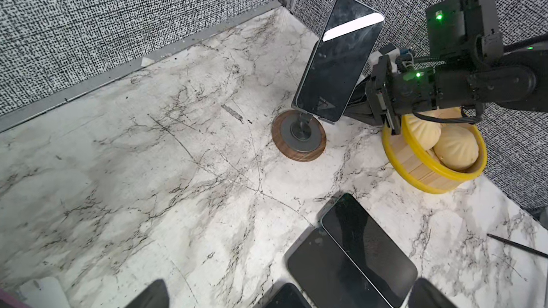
If the robot grabbed at the view's centre and missed the phone near x=384, y=264, on which side of the phone near x=384, y=264 did that attempt land, left or right?
Answer:
left
Say the phone near x=384, y=264 is blown leftward. Does it drift toward the edge or the middle of the image?
Answer:
the middle
